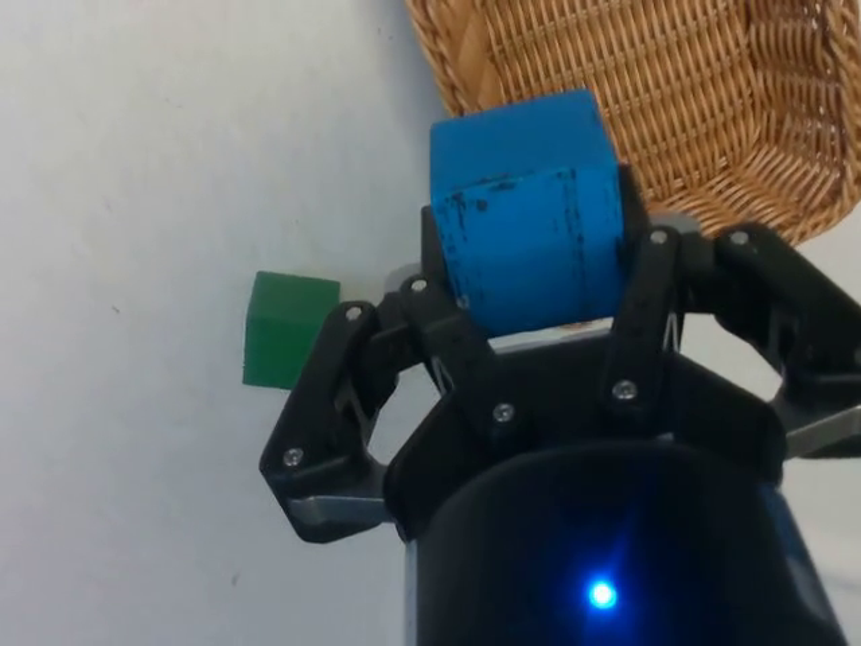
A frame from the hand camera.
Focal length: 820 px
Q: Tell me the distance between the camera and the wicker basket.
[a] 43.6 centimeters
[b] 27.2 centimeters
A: [a] 43.6 centimeters
